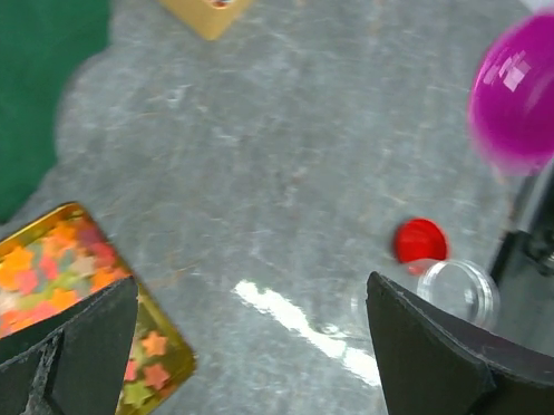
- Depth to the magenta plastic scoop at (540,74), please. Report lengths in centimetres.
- About 22.1 centimetres.
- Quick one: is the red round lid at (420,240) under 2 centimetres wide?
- Nope.
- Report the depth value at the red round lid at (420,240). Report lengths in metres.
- About 0.487 metres.
